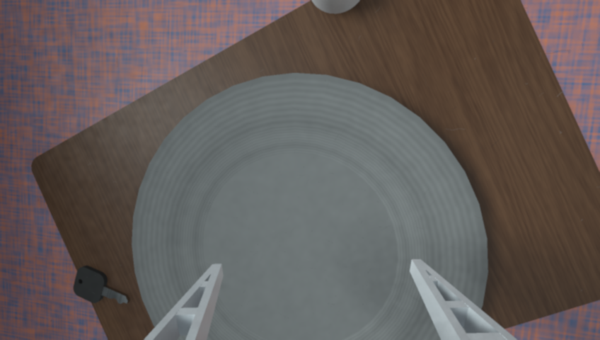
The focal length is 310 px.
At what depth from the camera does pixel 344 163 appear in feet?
0.695

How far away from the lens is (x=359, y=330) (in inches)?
8.64

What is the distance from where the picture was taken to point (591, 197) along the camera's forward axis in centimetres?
19.1

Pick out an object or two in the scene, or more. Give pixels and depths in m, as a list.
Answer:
- key (95,286): 0.256 m
- plate (306,213): 0.220 m

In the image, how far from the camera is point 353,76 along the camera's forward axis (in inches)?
8.30

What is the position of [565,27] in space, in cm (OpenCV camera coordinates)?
(16.2, -8.7, 18.8)

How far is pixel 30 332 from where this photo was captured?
278mm

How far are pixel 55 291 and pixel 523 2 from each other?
0.417 m

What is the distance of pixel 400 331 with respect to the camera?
20.9cm

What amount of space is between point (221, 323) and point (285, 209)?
0.102 m

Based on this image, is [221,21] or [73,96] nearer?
[221,21]

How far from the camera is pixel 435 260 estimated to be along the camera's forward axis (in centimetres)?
20.0

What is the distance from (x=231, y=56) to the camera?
0.225 metres

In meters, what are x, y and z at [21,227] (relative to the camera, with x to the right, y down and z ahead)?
(-0.244, 0.051, 0.271)

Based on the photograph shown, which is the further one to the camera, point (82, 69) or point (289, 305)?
point (82, 69)

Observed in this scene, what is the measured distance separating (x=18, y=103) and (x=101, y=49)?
93 mm

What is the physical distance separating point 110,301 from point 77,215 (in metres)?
0.077
